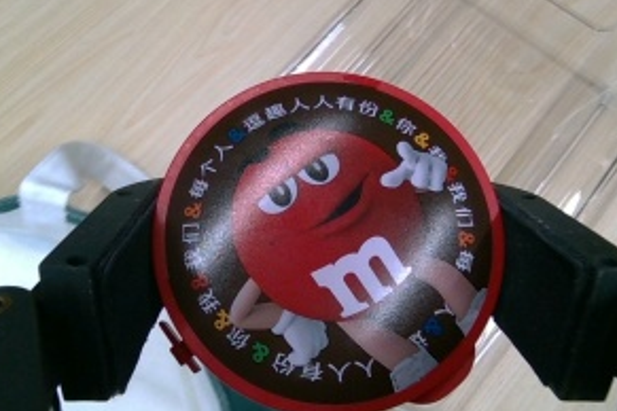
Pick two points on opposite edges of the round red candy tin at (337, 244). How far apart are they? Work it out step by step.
Physical size ≈ 5.8 cm
Edge pixels: (155, 244), (501, 244)
Apparent size = 501 − 155 = 346 px
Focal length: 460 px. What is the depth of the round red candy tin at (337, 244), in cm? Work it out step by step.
Depth = focal length × physical size / apparent size = 460 × 5.8 / 346 = 7.7 cm
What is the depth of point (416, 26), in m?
0.333
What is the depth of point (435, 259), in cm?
7.5
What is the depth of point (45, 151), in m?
0.313
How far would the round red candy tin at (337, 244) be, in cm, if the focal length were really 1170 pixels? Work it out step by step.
Depth = focal length × physical size / apparent size = 1170 × 5.8 / 346 = 19.6 cm
